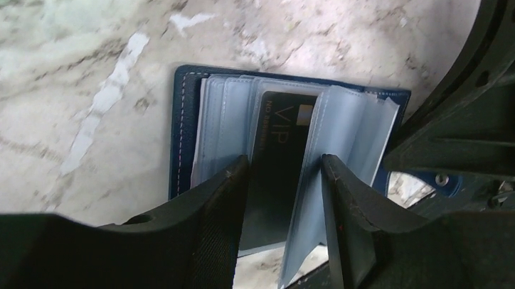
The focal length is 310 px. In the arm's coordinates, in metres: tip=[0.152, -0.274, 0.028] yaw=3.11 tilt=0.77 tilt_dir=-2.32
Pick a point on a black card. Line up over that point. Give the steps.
Black card: pixel (286, 108)
Spot straight below the gripper: (274, 152)
Error right in the image ≈ 0.007 m
Error up in the image ≈ 0.022 m
Image right, in the arm's axes = (cos(yaw), sin(yaw)) = (cos(3.11), sin(3.11)) = (-1.000, 0.032)
Image up, in the arm's axes = (-sin(yaw), cos(yaw)) = (-0.032, -1.000)
Move = error right × image right + error up × image up = 0.007 × (-1.000, 0.032) + 0.022 × (-0.032, -1.000) = (-0.008, -0.022) m
Target = tip + move = (0.152, -0.274) + (-0.008, -0.022) = (0.144, -0.296) m
Distance to move = √((-0.008)² + (-0.022)²) = 0.023 m
Lined up already (within 0.02 m)? 0.023 ≥ 0.02, so no
